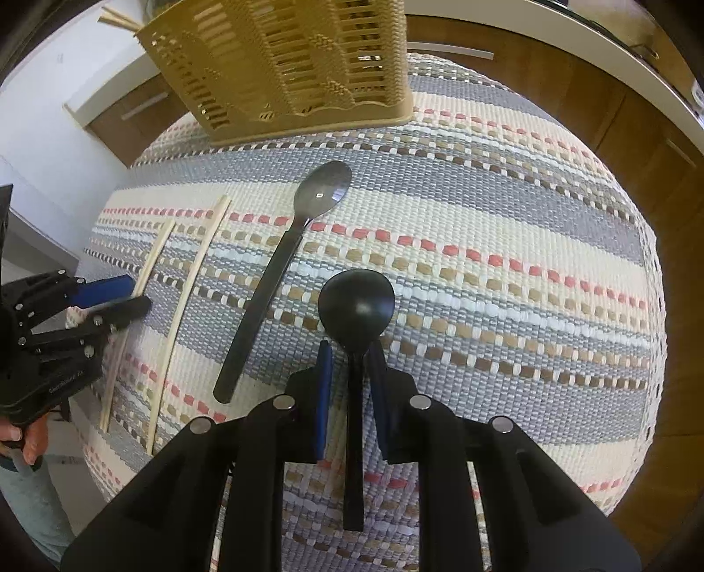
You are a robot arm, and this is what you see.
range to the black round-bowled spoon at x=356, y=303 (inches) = 5
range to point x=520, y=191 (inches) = 6
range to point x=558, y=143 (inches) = 6
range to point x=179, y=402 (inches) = 5
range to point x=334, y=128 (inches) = 7
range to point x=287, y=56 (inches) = 5
